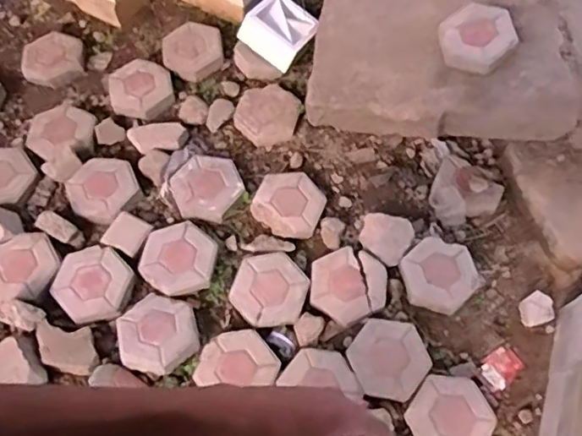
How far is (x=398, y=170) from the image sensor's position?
5.994ft

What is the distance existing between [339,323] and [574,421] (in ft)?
1.996

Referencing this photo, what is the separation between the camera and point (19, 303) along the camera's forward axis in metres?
1.518

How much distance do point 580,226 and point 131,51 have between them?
1.591 metres

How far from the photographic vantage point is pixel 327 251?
1.689m

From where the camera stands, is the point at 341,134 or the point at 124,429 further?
the point at 341,134

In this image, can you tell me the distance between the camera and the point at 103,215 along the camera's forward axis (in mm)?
1675

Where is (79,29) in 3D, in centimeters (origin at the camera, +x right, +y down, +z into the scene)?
(-75.9, -67.4, 207.2)

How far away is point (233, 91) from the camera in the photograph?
6.339 ft

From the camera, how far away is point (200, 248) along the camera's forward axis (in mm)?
1638

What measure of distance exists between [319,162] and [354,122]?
0.167m

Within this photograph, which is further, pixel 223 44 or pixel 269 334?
pixel 223 44

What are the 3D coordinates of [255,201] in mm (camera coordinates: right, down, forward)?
(-104, -49, 1716)

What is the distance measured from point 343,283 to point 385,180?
0.386m

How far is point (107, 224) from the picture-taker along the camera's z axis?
167.2 cm

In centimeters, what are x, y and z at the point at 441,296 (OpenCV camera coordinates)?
(42.8, 22.2, 163.9)

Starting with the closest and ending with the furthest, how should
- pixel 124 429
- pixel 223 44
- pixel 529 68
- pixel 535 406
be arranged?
pixel 124 429
pixel 535 406
pixel 529 68
pixel 223 44

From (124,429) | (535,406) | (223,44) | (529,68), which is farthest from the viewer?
(223,44)

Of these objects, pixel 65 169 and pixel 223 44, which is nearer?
pixel 65 169

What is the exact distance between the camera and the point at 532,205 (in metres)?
1.706

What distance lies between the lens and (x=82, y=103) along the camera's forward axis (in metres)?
1.915

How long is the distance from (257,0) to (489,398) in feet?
4.679

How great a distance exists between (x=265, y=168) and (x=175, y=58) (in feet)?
1.608
